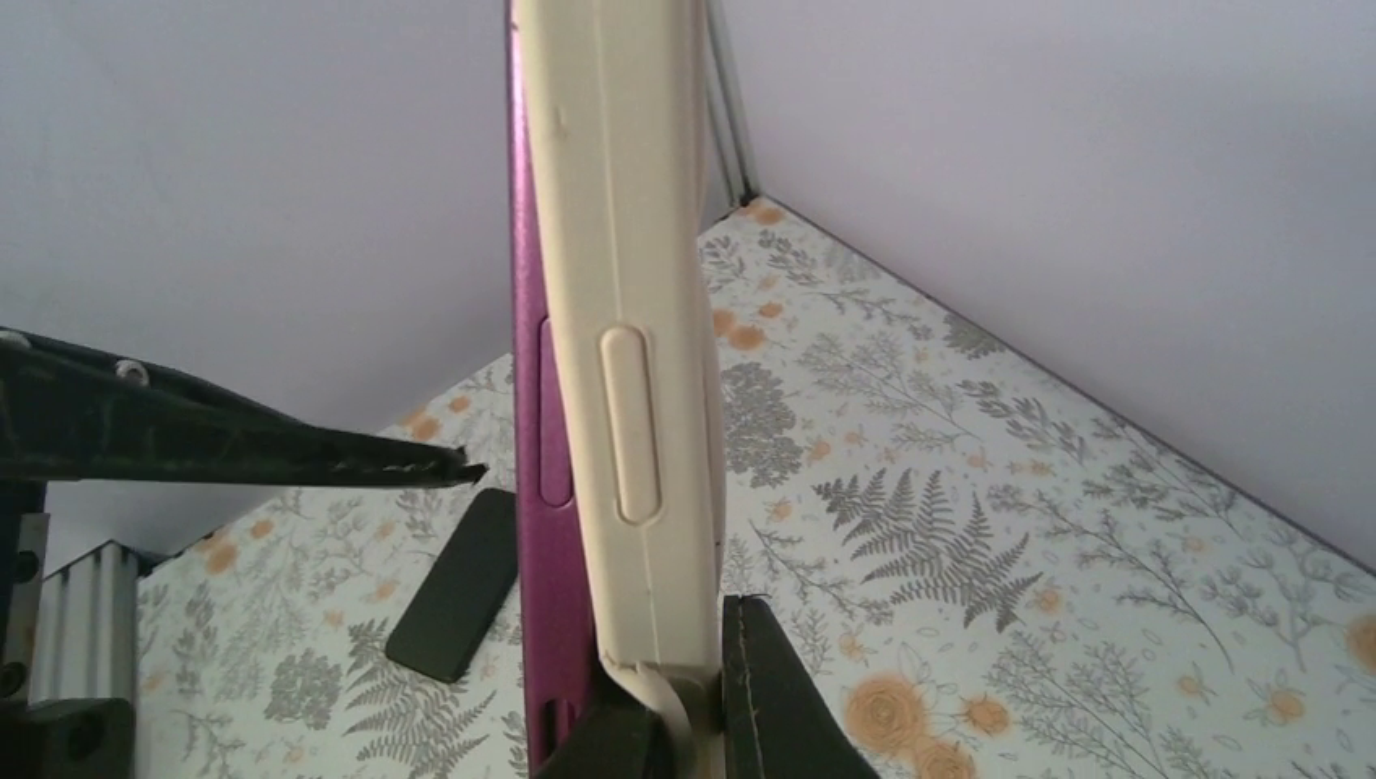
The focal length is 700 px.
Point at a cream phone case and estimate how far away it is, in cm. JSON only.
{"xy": [609, 49], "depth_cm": 4.7}
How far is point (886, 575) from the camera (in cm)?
45.6
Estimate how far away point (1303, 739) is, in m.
0.35
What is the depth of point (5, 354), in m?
0.09
